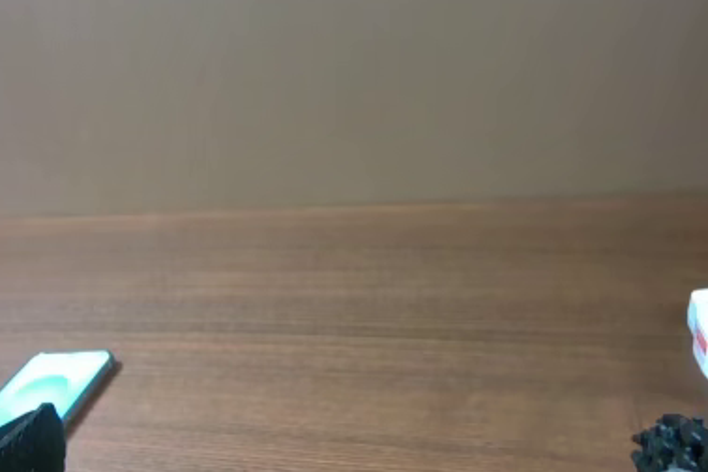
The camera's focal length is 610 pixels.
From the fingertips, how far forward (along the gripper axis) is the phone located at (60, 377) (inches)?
about 10.4 inches
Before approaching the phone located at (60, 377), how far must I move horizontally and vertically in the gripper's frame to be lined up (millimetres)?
208 millimetres left / 203 millimetres down
